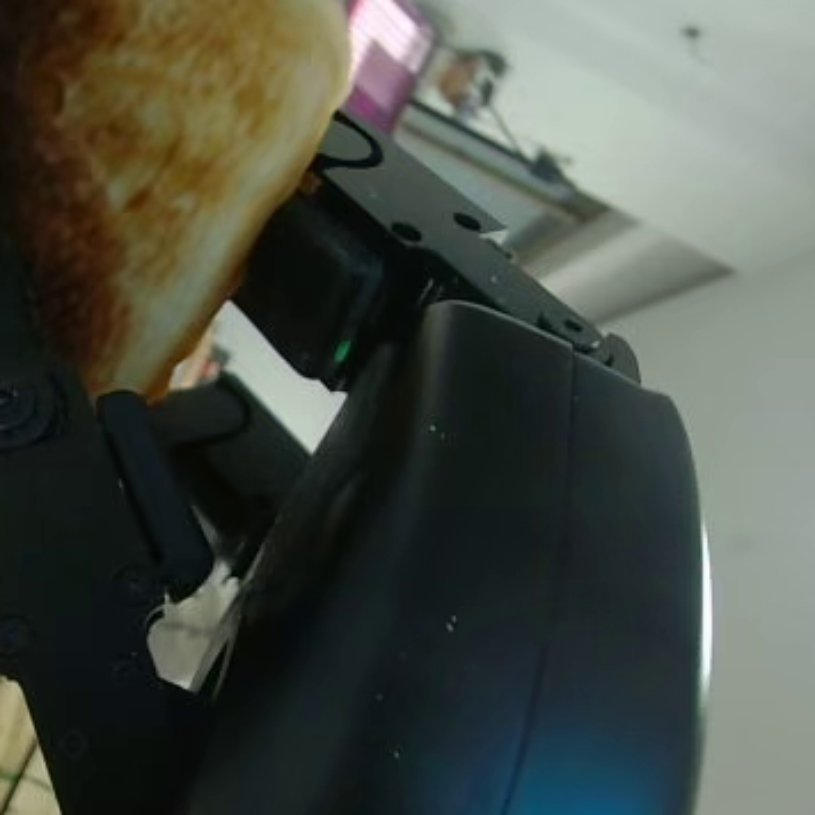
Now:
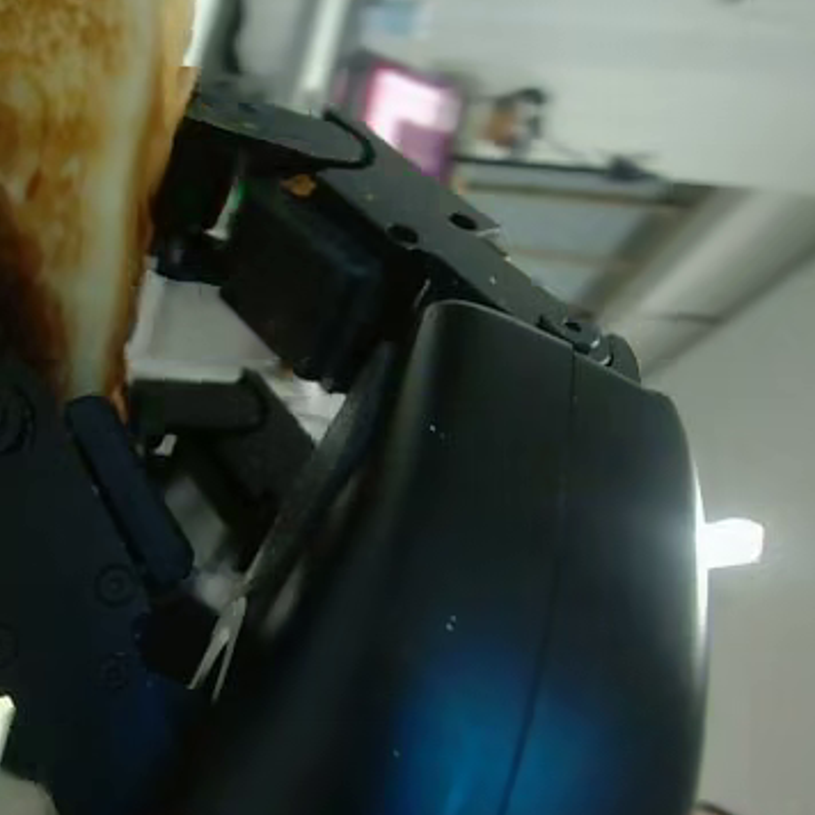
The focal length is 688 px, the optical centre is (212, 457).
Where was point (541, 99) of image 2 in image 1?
[500, 67]
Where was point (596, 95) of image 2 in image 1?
[549, 83]
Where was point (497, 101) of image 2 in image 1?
[462, 55]
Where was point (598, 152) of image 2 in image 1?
[530, 141]
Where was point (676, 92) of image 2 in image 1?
[615, 108]
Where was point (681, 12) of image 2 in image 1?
[647, 32]
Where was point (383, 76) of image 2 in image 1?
out of view
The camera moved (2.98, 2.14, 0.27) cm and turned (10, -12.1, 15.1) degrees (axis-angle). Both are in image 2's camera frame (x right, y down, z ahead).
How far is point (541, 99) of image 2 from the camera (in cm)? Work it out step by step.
Match in image 1: (500, 67)
Lens distortion: small
With the camera's turn undone = (500, 67) rotated by (-10, 12.1, -15.1) degrees = (549, 105)
Parallax in x = 549 − 541 = 8 px, too small to triangulate
Depth by eye ≈ 264.7 cm
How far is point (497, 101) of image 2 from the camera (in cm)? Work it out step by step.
Match in image 1: (462, 55)
Lens distortion: small
With the camera's turn undone = (462, 55) rotated by (-10, 12.1, -15.1) degrees = (506, 108)
Parallax in x = 506 − 497 = 9 px, too small to triangulate
Depth by eye ≈ 269.4 cm
